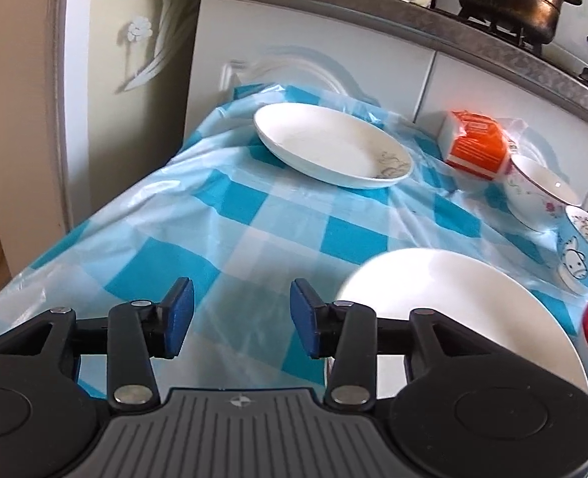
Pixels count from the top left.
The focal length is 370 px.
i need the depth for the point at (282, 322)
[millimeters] 211
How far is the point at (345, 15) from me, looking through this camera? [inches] 18.9
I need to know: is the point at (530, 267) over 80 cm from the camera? No
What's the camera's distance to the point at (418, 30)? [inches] 18.0
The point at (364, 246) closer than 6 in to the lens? No
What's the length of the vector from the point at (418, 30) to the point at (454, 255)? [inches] 15.4
